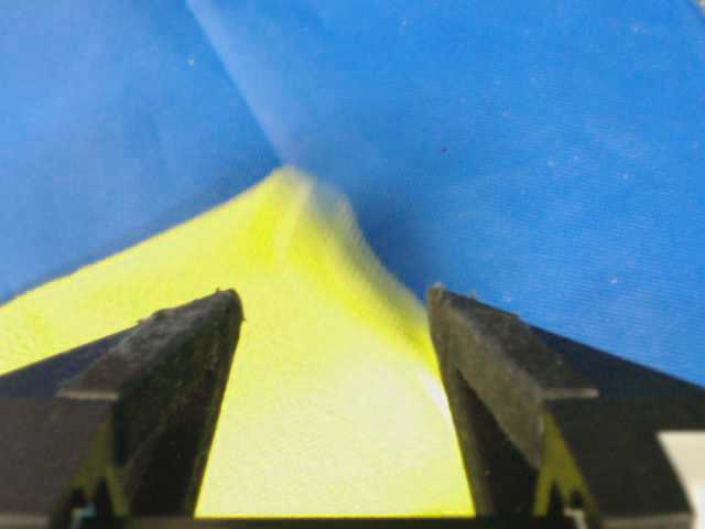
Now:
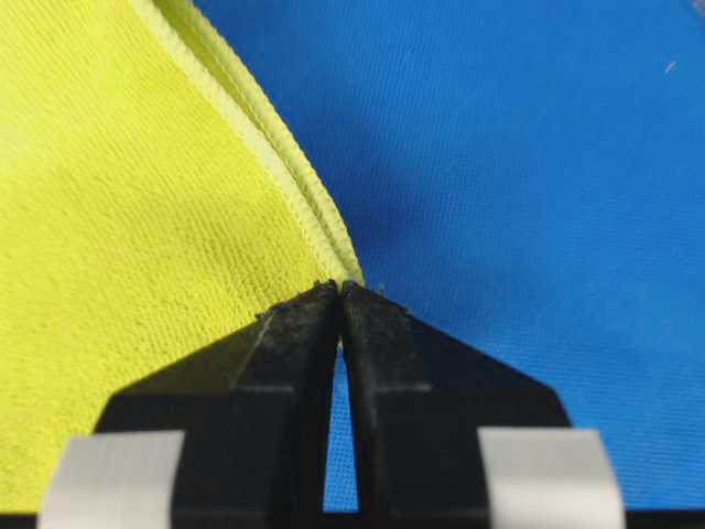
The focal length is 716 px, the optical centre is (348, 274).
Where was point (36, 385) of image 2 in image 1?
out of view
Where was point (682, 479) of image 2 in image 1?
out of view
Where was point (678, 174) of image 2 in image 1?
out of view
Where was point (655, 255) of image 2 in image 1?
out of view
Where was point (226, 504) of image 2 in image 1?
on the gripper
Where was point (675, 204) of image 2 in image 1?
out of view
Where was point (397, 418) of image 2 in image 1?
on the gripper
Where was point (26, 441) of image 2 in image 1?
out of view
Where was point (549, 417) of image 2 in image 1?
on the gripper
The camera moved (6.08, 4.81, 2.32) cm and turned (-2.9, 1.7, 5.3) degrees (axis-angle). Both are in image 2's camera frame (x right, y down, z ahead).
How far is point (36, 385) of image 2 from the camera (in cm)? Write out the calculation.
In image 1: out of view, so can't triangulate
Estimated depth ≈ 18.0 cm
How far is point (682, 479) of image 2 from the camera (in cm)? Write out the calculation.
In image 1: out of view, so can't triangulate
Estimated depth ≈ 20.6 cm
